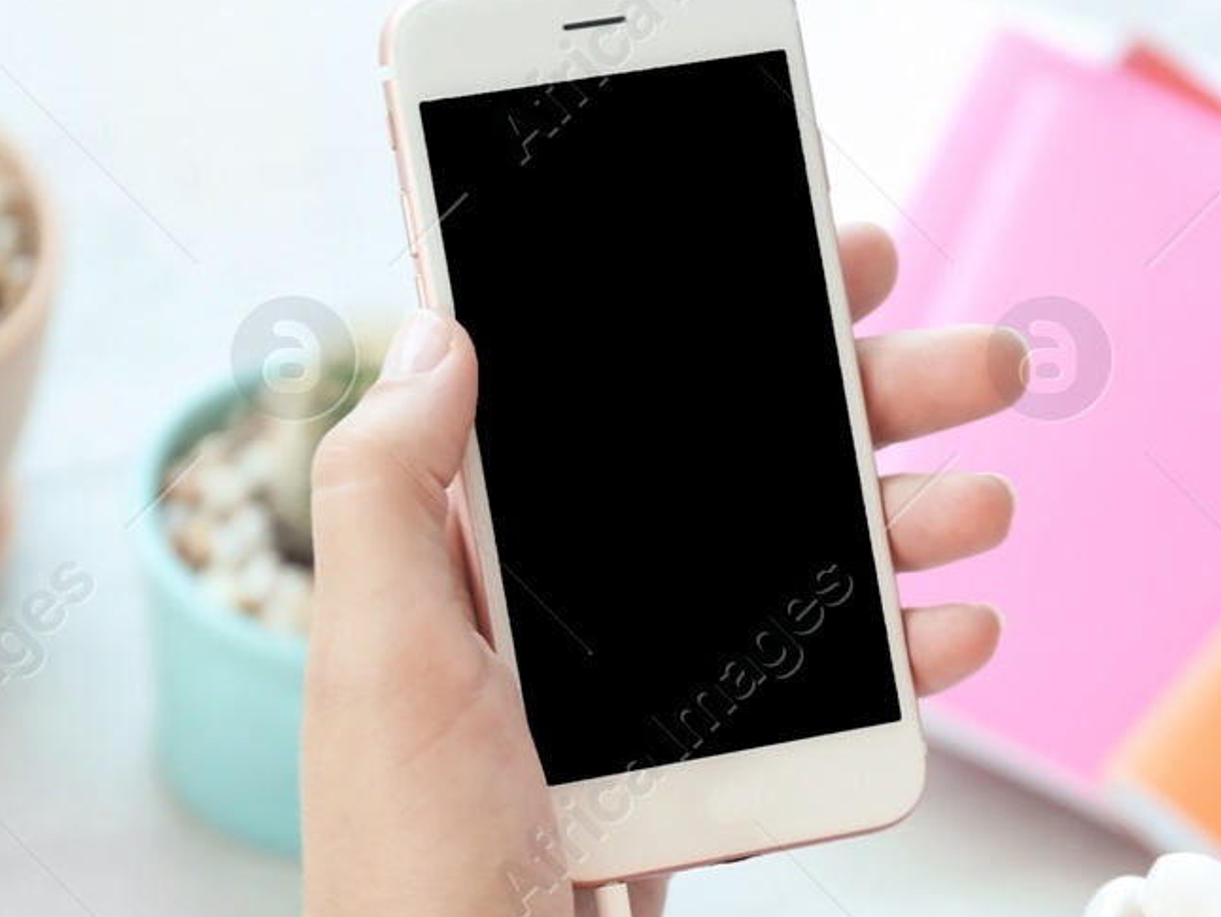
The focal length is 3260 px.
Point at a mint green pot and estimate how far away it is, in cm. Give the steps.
Pixel: (214, 668)
Edges: (167, 426), (269, 849)
Apparent size = √((269 - 167)² + (849 - 426)²) = 435 px
Real size ≈ 8.5 cm
Depth = focal length · real size / apparent size = 3260 · 8.5 / 435 = 63.7 cm
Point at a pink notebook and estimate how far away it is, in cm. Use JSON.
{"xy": [1187, 384], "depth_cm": 72.4}
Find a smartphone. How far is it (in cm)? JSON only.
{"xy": [662, 409], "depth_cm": 51.2}
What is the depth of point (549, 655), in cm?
50.6
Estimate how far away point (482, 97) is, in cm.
50.5
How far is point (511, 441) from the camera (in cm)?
50.5
